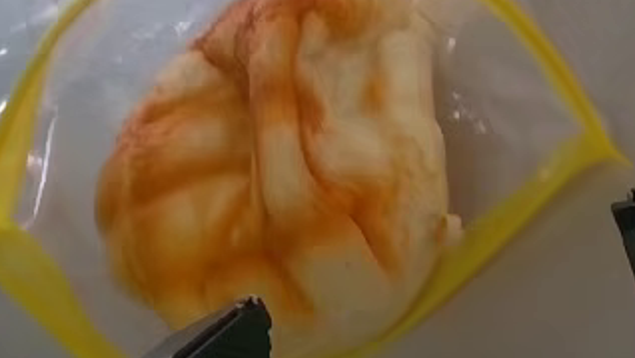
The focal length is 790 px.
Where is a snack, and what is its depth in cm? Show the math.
Position in the image: (278, 175)
Endpoints: (164, 68), (434, 267)
Size in the image = √((434 − 164)² + (267 − 68)²) = 335 px
Physical size ≈ 7.5 cm
Depth = focal length × physical size / size in the image = 790 × 7.5 / 335 = 17.7 cm
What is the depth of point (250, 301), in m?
0.11
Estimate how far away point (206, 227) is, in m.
0.17
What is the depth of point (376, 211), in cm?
16.0
